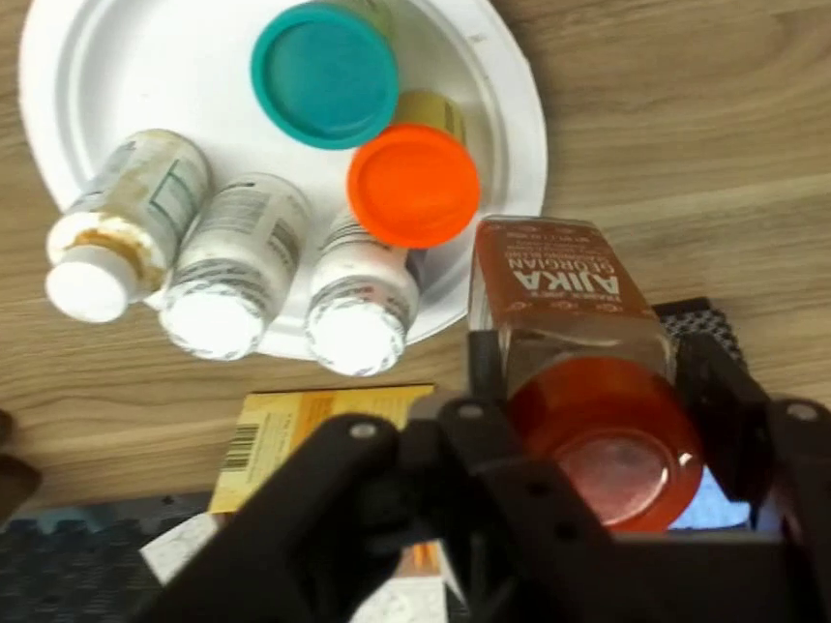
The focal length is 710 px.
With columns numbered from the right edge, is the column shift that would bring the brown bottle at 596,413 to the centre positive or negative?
Positive
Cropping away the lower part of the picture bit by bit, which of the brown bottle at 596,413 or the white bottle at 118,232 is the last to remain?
The white bottle
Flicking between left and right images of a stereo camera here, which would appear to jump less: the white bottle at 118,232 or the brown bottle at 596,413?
The white bottle
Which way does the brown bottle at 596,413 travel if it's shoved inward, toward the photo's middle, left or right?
Left
